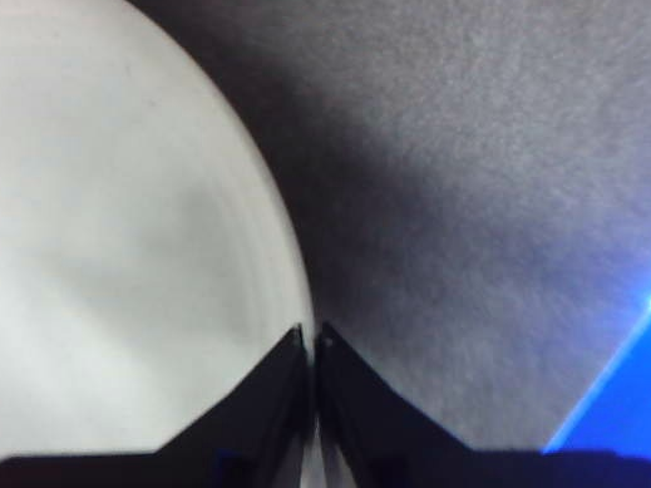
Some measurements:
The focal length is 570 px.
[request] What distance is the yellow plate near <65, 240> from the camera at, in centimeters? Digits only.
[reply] 17.8
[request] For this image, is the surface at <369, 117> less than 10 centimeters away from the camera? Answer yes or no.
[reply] No
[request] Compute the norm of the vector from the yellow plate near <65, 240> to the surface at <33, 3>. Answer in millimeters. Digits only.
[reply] 70
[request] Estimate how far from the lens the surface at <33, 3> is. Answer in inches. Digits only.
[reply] 6.2
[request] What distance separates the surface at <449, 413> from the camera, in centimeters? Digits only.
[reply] 17.2
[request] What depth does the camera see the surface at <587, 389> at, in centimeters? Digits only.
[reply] 16.5
